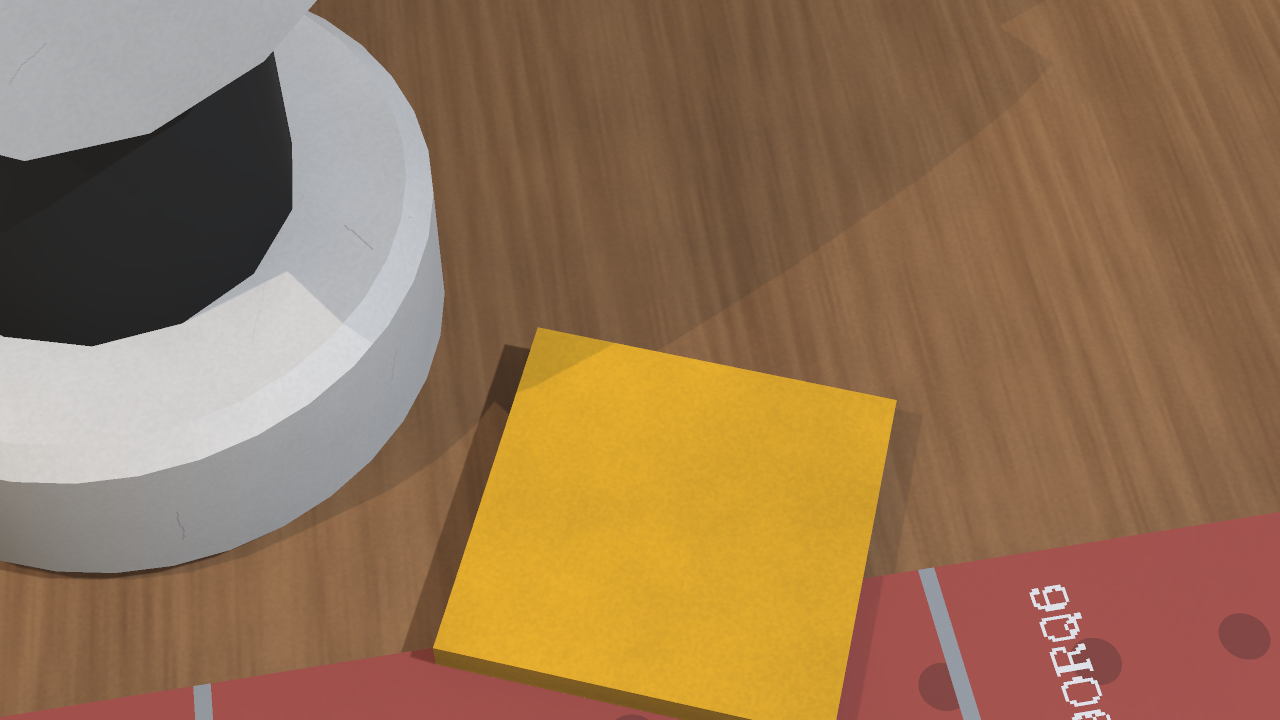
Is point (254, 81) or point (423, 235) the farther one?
point (423, 235)

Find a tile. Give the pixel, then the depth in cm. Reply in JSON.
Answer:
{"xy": [671, 535], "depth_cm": 29.6}

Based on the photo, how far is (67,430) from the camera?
0.899 feet

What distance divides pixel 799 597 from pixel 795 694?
0.016m

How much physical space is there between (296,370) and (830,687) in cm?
9.2

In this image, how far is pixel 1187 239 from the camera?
34.2 cm

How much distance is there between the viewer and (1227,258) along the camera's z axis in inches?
13.38

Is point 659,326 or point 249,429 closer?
point 249,429

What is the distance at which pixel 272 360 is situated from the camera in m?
0.281

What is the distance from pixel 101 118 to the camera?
22.6 centimetres

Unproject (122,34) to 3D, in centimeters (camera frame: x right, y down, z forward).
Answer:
(-6.0, -3.8, 22.0)

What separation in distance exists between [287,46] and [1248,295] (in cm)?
17.2

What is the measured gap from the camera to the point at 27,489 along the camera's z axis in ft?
0.903

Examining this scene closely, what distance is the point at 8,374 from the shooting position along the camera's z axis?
0.279 metres

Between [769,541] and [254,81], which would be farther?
[769,541]

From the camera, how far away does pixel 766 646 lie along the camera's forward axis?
0.938ft

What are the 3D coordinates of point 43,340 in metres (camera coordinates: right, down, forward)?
(-0.088, -0.003, 0.283)

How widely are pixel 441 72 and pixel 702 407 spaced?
0.309 feet
